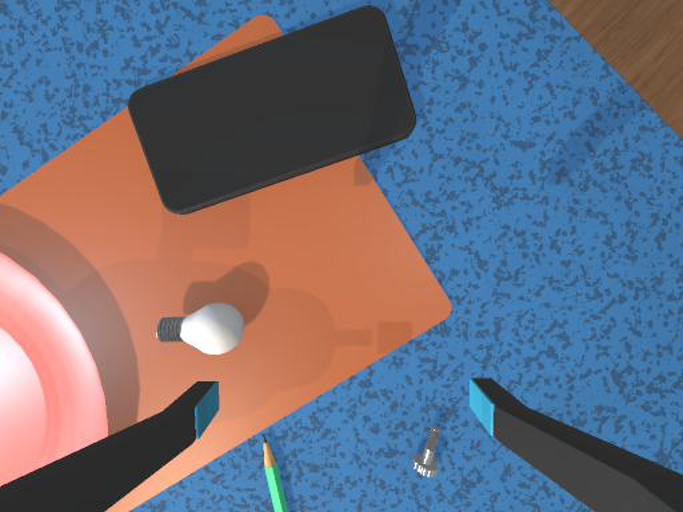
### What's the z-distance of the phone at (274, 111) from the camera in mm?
180 mm

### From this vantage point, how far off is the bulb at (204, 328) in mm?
170 mm

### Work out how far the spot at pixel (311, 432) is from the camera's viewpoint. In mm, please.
204 mm

